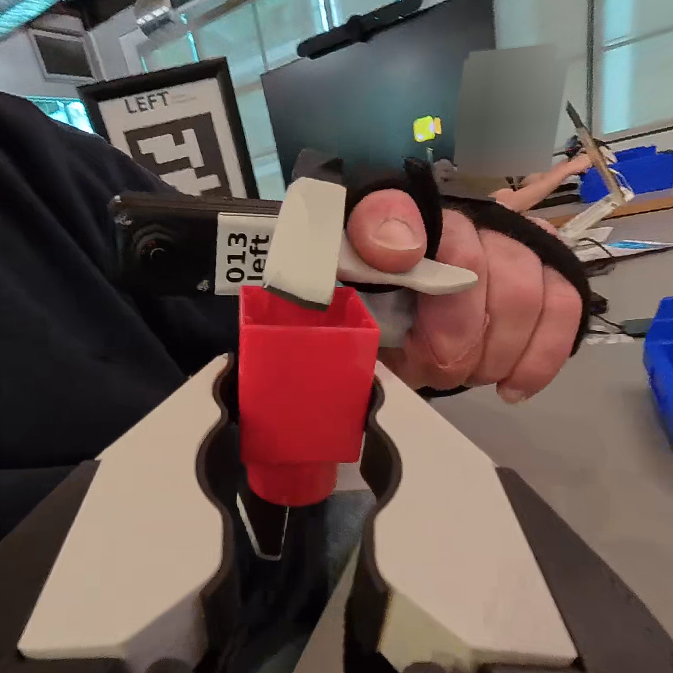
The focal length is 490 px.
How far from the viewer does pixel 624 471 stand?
47.0 centimetres

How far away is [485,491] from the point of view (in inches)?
3.40

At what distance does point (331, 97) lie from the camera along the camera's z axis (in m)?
4.025

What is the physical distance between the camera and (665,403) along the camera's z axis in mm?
501

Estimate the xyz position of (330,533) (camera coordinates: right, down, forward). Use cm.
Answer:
(-0.7, 20.2, 47.0)

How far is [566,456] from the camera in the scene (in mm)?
510

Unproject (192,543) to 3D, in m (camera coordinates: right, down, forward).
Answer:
(-0.022, 0.033, 0.070)

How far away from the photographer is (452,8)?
355.9 centimetres

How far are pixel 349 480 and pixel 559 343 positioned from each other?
0.321 ft

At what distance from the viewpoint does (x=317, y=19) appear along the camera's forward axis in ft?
17.089

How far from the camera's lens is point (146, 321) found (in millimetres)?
366

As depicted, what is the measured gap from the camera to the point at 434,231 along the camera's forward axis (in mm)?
185

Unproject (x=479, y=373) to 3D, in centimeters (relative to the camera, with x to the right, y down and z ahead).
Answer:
(5.8, 1.9, 21.2)

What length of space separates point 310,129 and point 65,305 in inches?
163.57
